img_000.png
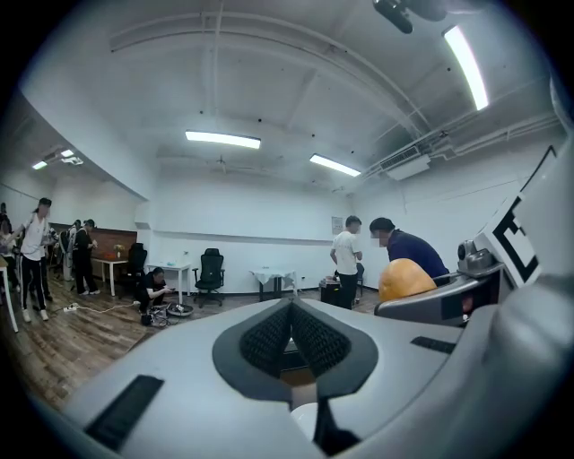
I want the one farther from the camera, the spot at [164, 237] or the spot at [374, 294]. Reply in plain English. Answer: The spot at [374, 294] is the farther one.
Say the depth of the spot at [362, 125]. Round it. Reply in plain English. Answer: Roughly 7 feet from the viewpoint.
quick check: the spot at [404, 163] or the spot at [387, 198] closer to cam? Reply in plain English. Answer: Going with the spot at [404, 163].
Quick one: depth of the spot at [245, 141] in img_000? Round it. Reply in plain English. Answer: The depth is 6 feet.
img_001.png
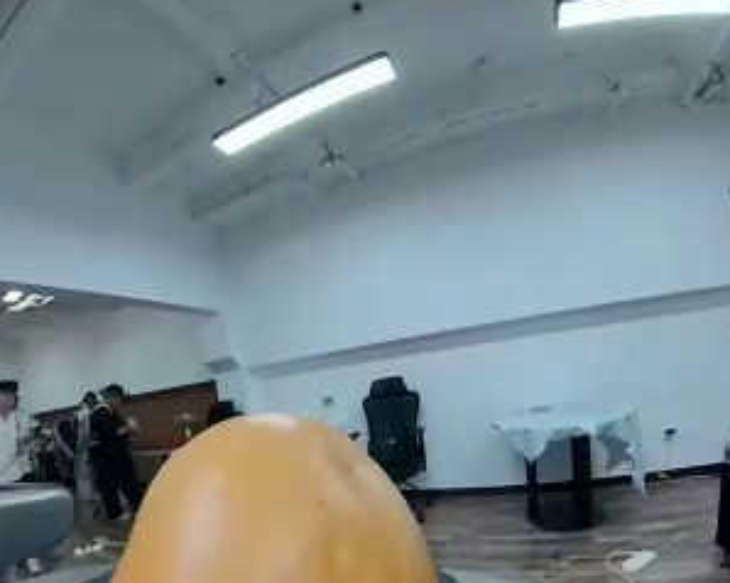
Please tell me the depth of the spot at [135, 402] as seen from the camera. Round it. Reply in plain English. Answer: Estimated at 15 feet.
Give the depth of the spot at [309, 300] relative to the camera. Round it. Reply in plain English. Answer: About 13 feet.
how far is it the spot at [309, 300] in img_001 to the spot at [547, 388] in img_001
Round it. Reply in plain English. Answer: 8 feet or so.
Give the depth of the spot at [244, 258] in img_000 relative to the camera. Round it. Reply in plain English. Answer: Around 11 feet.
